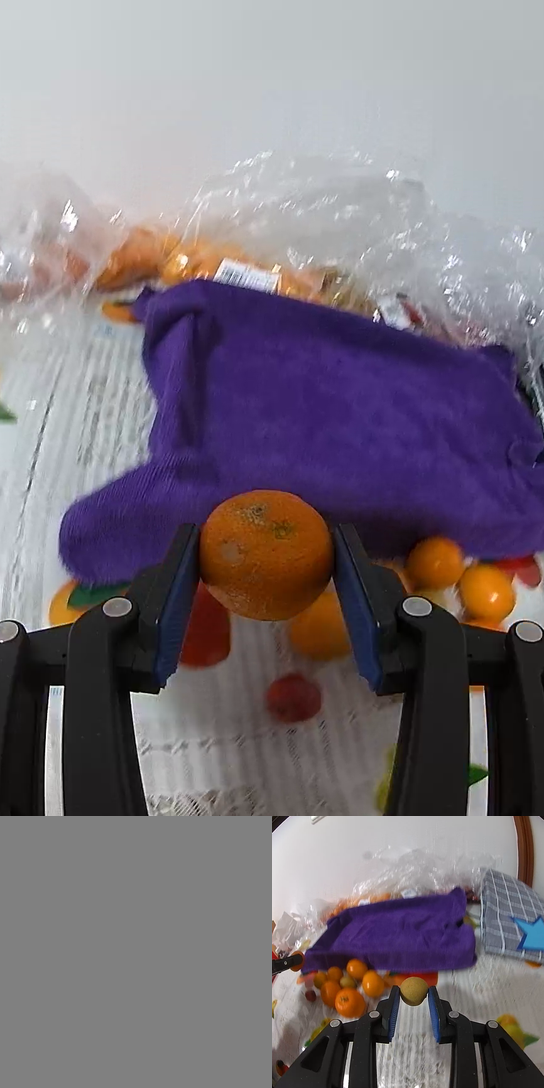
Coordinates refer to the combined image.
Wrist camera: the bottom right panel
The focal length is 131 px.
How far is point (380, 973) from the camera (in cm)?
20.4
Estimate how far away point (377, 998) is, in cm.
17.5
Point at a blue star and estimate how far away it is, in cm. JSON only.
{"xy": [524, 926], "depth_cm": 19.6}
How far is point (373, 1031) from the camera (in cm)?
6.2
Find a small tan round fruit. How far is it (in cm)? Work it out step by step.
Location: (413, 991)
Opposite edges: (404, 1002), (422, 979)
Size in pixels = √((422 - 404)² + (1002 - 979)²) = 29 px
True size ≈ 2.7 cm
Distance from the camera = focal length · true size / size in pixels = 131 · 2.7 / 29 = 12.2 cm
